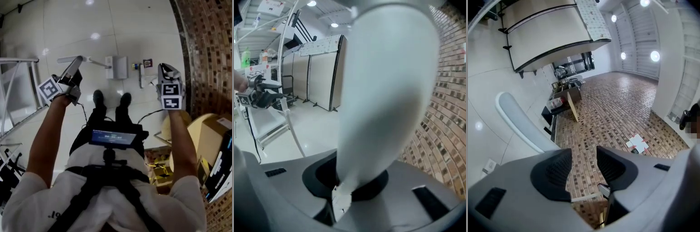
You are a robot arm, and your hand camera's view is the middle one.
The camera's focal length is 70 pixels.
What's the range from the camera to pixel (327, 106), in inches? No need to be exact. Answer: 67 in
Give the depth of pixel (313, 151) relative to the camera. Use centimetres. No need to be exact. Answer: 79 cm
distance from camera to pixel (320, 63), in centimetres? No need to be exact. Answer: 130 cm
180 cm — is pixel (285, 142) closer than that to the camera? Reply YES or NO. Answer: YES
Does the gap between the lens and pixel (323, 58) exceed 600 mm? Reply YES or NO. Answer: YES
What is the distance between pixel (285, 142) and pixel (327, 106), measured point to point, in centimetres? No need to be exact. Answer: 122 cm
